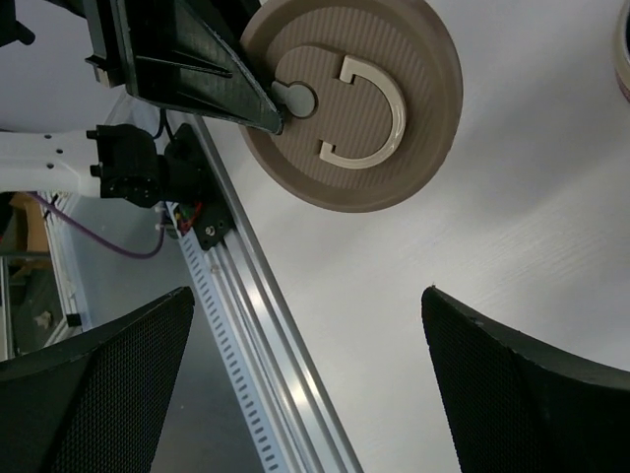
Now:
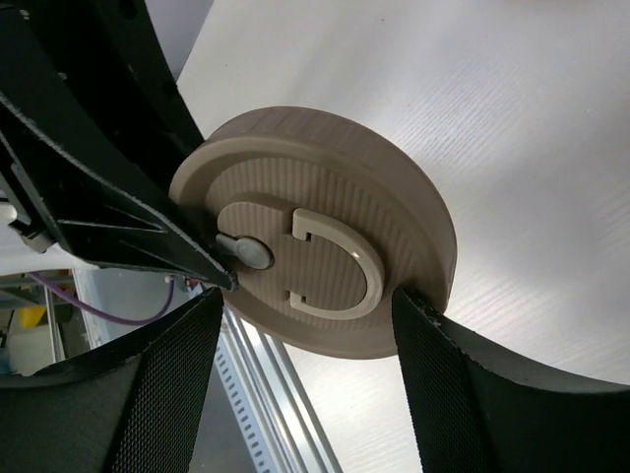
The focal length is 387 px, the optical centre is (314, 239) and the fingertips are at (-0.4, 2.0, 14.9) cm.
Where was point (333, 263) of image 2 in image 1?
[367, 106]
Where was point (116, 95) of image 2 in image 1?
out of view
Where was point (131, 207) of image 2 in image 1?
[205, 47]
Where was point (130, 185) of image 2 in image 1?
[212, 23]
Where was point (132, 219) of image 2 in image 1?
[200, 62]
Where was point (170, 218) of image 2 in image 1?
[240, 56]
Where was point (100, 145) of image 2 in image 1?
out of view
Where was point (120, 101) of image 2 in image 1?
out of view
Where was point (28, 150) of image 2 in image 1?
out of view
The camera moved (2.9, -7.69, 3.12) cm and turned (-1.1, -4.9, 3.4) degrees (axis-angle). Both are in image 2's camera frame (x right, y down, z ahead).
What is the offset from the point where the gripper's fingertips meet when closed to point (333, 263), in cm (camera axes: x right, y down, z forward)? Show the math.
In image 1: (367, 106)
Lens distortion: small
Without the rotation = (367, 106) rotated by (1.1, 4.9, -3.4) degrees = (393, 92)
Disparity in y = 92 - 263 = -171 px
Pixels from centre = 92 - 239 = -147 px
Depth = (focal length · move down - pixels from centre · move ahead) / disparity = (387 · (-7.69) - (-147) · 3.12) / (-171) = (-2976.03 - (-458.64)) / (-171) = -2517.39 / (-171) = 14.7 cm
Right of the camera = (x - centre x) · depth / focal length = (333 - 314) · 14.7 / 387 = 0.7 cm
Down from the camera = (y - centre y) · depth / focal length = (263 - 239) · 14.7 / 387 = 0.9 cm
From the fingertips = (right, down, depth) - fingertips = (0.7, 0.9, 14.7) - (-0.4, 2.0, 14.9) = (1.1, -1.1, -0.2) cm
Is that point where the fingertips would close? maybe
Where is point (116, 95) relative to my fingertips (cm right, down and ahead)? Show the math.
In image 1: out of view, so can't triangulate
Depth by eye ≈ 16.3 cm
Right of the camera ≈ -8.5 cm
Down from the camera ≈ -6.2 cm
From the fingertips = (right, down, depth) - fingertips = (-8.5, -6.2, 16.3) - (-0.4, 2.0, 14.9) = (-8.1, -8.2, 1.4) cm
Is that point where the fingertips would close? no
